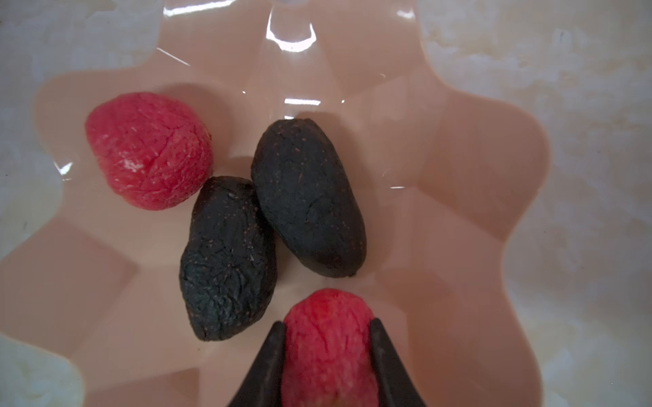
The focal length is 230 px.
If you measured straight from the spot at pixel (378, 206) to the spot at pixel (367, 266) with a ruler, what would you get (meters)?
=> About 0.036 m.
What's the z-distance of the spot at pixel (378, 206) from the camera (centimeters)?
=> About 14.5 cm.
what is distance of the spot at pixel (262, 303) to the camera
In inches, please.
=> About 4.7 in.
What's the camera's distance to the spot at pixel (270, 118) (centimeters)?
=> About 15.6 cm.
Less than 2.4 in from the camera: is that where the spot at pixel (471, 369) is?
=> No.
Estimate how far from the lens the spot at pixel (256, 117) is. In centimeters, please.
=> About 15.7 cm.
